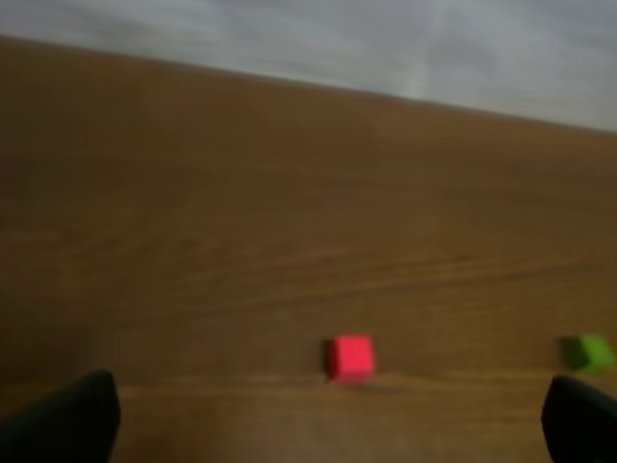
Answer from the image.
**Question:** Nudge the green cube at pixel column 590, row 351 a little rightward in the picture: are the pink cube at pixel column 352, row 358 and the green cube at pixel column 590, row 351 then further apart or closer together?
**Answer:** Further apart

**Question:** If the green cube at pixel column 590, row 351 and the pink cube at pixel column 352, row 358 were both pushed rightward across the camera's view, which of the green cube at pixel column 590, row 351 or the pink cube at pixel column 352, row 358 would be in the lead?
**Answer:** The green cube

